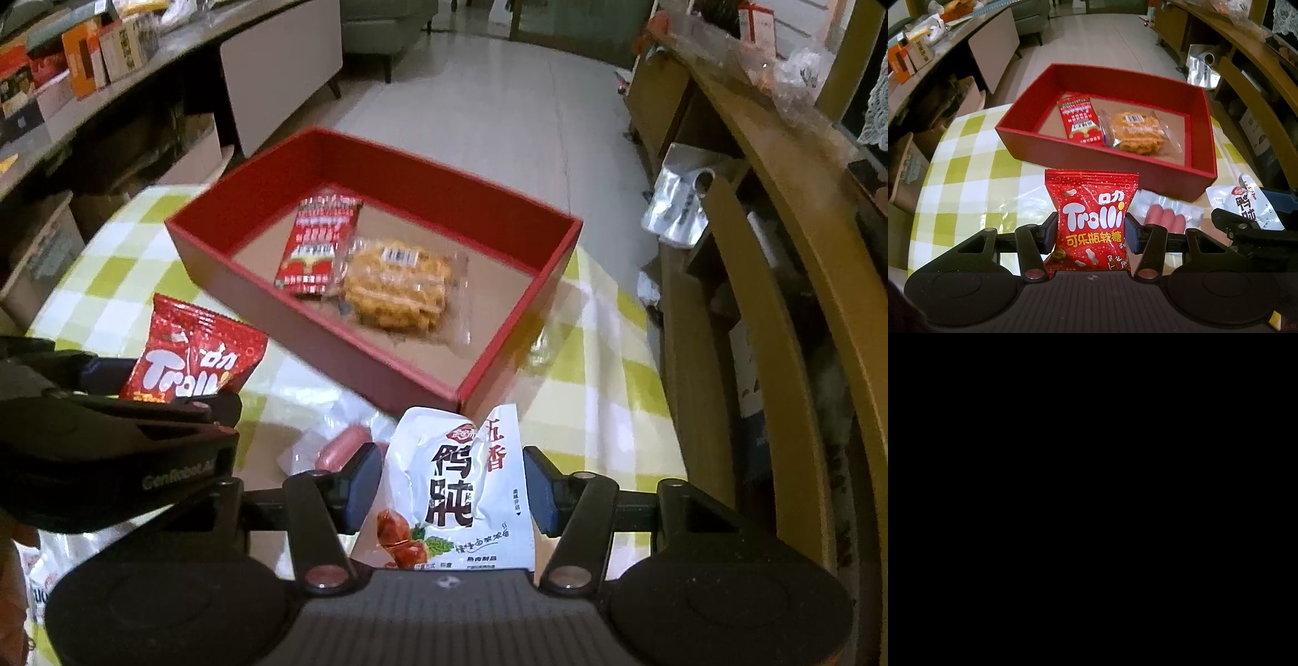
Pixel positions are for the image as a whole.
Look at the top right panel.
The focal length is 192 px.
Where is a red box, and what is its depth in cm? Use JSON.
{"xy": [1203, 143], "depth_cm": 23.2}
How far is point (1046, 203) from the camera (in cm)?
24.9
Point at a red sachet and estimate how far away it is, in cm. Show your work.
Pixel: (1082, 117)
Endpoints: (1064, 128), (1097, 117)
Apparent size = √((1097 − 1064)² + (128 − 117)²) = 35 px
Real size ≈ 5.8 cm
Distance from the camera = focal length × real size / apparent size = 192 × 5.8 / 35 = 31.8 cm
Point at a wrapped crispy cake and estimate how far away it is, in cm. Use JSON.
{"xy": [1138, 132], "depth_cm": 26.3}
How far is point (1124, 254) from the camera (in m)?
0.126
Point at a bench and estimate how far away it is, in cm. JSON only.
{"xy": [965, 158], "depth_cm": 29.5}
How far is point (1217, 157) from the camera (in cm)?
27.2
